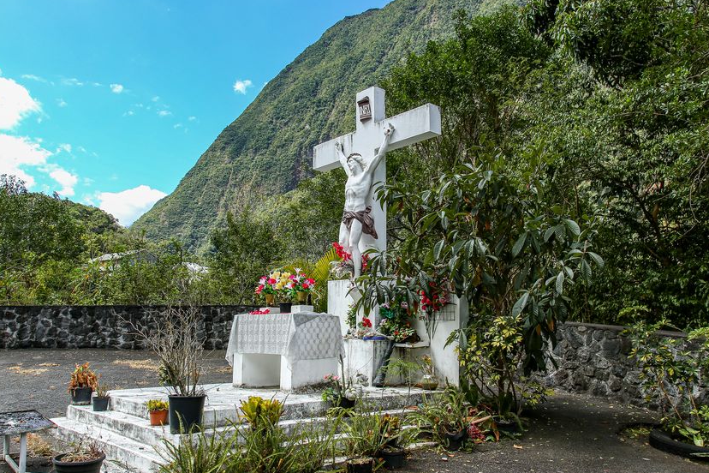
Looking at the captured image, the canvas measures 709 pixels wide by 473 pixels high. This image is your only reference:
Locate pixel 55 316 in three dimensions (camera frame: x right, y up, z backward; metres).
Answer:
(-7.12, -1.90, -13.01)

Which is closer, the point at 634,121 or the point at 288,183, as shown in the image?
the point at 634,121

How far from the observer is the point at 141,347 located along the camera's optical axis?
13.6m

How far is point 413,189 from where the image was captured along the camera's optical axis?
13875 millimetres

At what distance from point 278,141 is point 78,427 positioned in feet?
132

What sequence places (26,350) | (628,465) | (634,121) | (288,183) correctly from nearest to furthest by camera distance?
(628,465) → (634,121) → (26,350) → (288,183)

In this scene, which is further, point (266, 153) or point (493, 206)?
point (266, 153)

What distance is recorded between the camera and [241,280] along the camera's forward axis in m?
18.2

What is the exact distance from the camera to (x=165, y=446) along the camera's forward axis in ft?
13.0

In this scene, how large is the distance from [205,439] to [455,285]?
2.85 meters

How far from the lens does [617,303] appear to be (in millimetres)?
7700

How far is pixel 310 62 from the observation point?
50.3 metres

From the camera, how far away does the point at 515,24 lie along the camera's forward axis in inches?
555

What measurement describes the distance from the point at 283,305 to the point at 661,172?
477cm

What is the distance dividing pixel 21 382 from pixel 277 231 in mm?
12538

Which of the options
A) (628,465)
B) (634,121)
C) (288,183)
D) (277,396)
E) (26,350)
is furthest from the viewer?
(288,183)

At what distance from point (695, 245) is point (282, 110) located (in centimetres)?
4209

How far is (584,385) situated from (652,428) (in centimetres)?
226

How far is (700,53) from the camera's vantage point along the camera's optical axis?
632cm

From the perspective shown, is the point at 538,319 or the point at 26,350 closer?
the point at 538,319

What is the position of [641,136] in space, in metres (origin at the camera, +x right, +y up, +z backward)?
(4.01, 1.39, -7.68)

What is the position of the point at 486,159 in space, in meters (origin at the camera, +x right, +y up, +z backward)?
(1.44, 0.83, -5.98)

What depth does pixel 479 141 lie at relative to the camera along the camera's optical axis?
45.2ft
